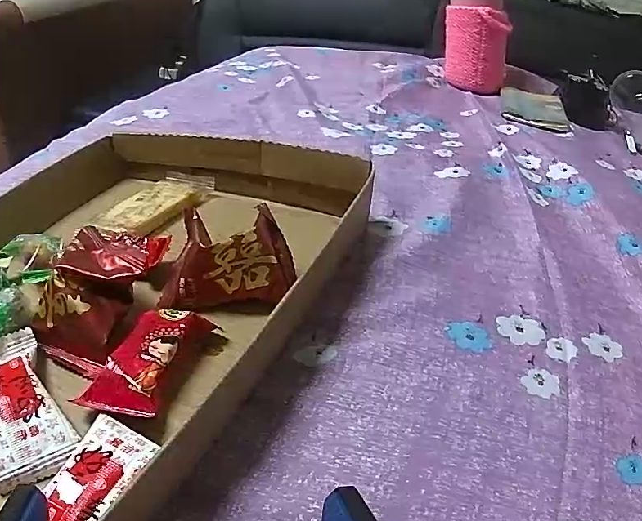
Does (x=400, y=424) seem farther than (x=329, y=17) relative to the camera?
No

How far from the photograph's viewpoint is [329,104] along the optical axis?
0.51 m

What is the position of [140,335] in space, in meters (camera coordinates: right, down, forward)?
(-0.073, 0.030, 0.193)

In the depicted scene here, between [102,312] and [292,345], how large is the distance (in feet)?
0.28

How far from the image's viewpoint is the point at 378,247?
0.29m

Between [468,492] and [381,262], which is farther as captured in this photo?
[381,262]

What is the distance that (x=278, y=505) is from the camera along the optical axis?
0.15 meters

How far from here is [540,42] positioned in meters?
1.31

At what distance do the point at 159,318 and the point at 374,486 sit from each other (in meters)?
0.11

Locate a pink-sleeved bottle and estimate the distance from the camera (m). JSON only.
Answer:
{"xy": [478, 34], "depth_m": 0.558}

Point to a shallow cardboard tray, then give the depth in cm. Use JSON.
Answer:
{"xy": [343, 242], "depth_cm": 25.5}

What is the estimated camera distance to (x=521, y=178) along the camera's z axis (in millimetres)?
367

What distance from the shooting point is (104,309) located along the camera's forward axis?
0.662 feet

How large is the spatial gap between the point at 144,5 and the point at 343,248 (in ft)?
5.56

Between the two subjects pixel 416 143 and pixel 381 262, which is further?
pixel 416 143

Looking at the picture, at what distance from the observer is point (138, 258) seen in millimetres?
207

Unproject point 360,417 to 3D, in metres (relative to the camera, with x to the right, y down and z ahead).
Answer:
(0.017, 0.060, 0.190)

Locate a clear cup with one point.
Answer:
(638,100)

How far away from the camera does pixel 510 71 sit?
639 mm

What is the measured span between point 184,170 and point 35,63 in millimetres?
1213
